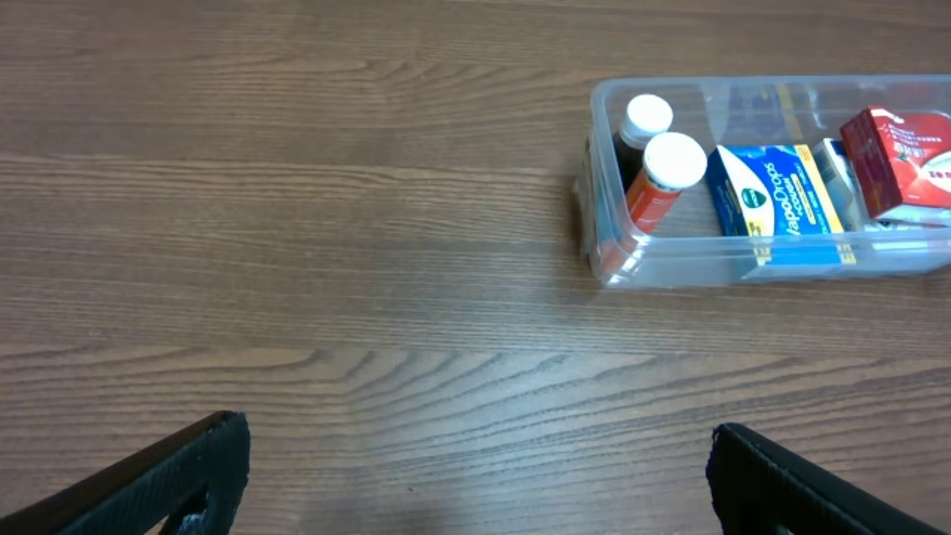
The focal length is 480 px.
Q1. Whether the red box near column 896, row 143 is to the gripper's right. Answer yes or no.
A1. yes

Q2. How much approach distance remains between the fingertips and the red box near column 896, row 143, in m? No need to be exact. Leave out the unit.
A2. 0.29

